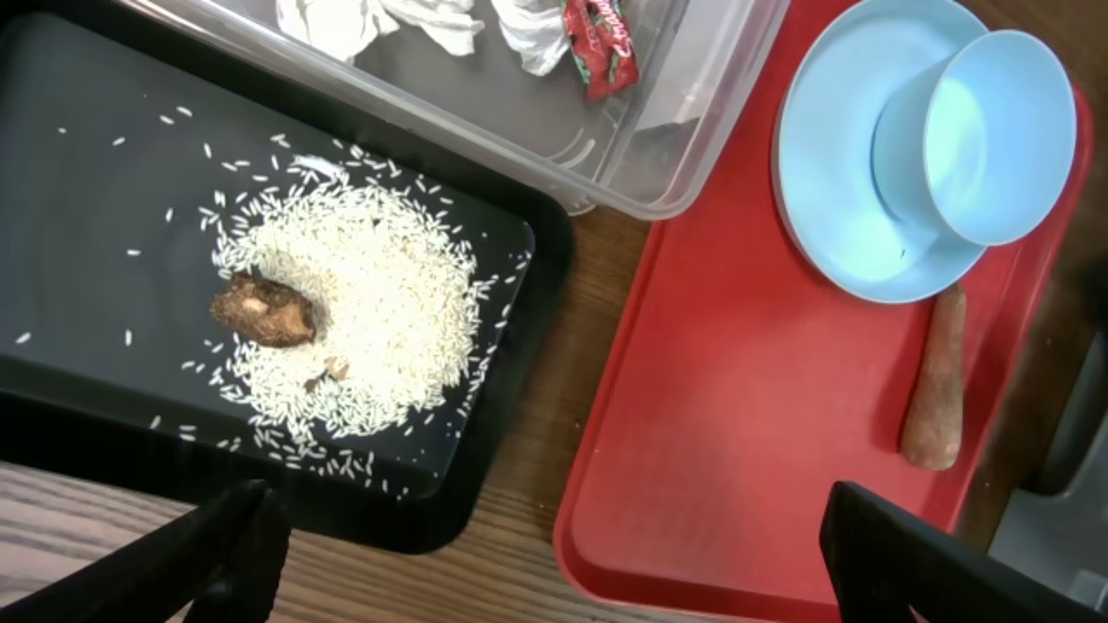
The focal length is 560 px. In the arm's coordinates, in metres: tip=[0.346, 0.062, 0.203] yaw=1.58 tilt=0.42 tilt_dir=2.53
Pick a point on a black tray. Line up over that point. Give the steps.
Black tray: at (78, 405)
Going straight down, the gripper lands at: (452, 332)
Gap right in the image ≈ -0.172 m
Gap up in the image ≈ -0.029 m
Image right, in the arm's axes = (cos(yaw), sin(yaw)) = (cos(1.58), sin(1.58)) = (-0.009, 1.000)
Image up, in the arm's axes = (-sin(yaw), cos(yaw)) = (-1.000, -0.009)
Move = gap right × image right + gap up × image up = -0.172 × (-0.009, 1.000) + (-0.029) × (-1.000, -0.009) = (0.031, -0.172) m
Target = tip + move = (0.346, 0.062) + (0.031, -0.172) = (0.377, -0.110) m
Length of the move = √(0.031² + (-0.172)²) = 0.175 m
Lined up before the move (within 0.02 m)? 0.175 ≥ 0.02, so no
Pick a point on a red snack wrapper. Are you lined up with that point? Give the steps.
Red snack wrapper: at (617, 77)
Going straight down, the gripper lands at: (452, 332)
Gap right in the image ≈ 0.079 m
Gap up in the image ≈ 0.129 m
Image right, in the arm's axes = (cos(yaw), sin(yaw)) = (cos(1.58), sin(1.58)) = (-0.009, 1.000)
Image up, in the arm's axes = (-sin(yaw), cos(yaw)) = (-1.000, -0.009)
Move = gap right × image right + gap up × image up = 0.079 × (-0.009, 1.000) + 0.129 × (-1.000, -0.009) = (-0.130, 0.078) m
Target = tip + move = (0.346, 0.062) + (-0.130, 0.078) = (0.216, 0.140) m
Length of the move = √((-0.130)² + 0.078²) = 0.152 m
Lined up (within 0.02 m)? 0.152 ≥ 0.02, so no
